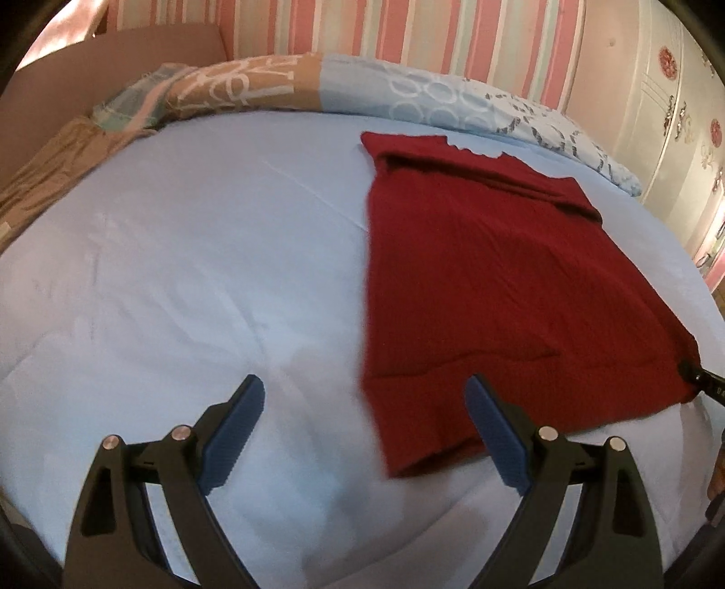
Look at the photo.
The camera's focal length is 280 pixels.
Where in the image can you see the light blue bed cover? If it isn't there, say missing.

(181, 271)

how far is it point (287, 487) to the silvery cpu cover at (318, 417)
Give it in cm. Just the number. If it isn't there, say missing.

missing

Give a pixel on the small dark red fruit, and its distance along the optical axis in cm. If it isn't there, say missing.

missing

What's the camera's distance to point (435, 127) in cm? Just the number.

63.1

Find a dark red knitted sweater. Give the pixel, then the depth in cm. If it isn't there, say missing.

(490, 281), 19.6 cm

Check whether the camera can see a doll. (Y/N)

N

